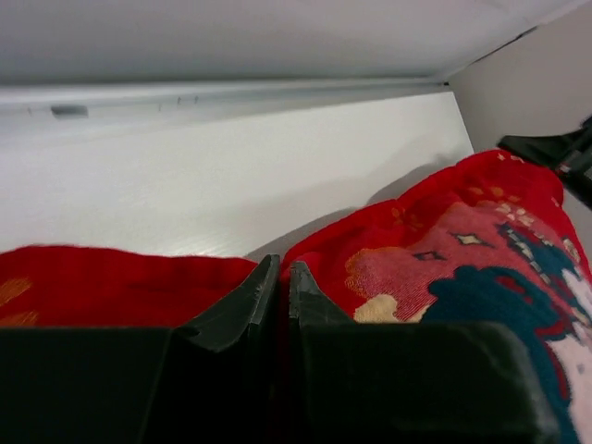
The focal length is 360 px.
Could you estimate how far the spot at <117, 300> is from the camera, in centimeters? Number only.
18.9

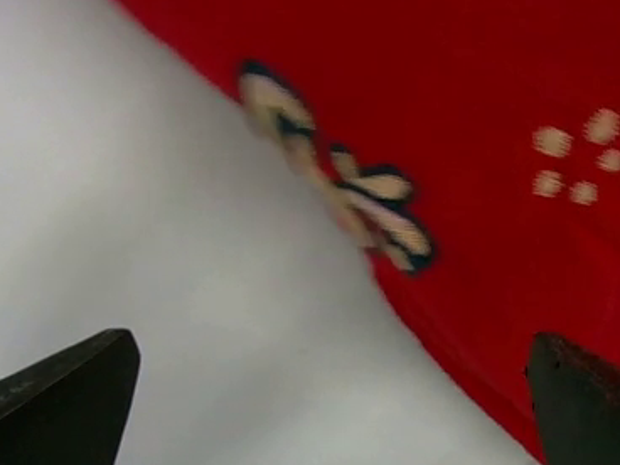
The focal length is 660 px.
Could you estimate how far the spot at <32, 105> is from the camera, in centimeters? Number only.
29.3

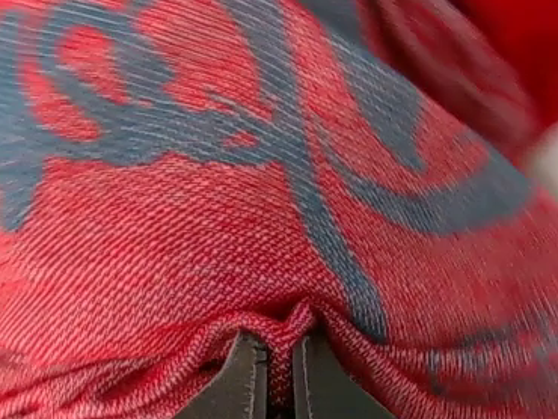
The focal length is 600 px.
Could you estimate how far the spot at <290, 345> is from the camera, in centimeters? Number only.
11.8

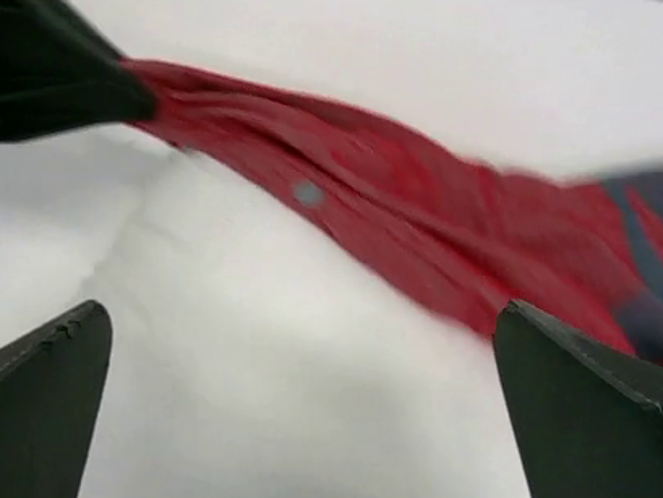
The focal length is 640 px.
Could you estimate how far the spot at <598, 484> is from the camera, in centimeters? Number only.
10.1

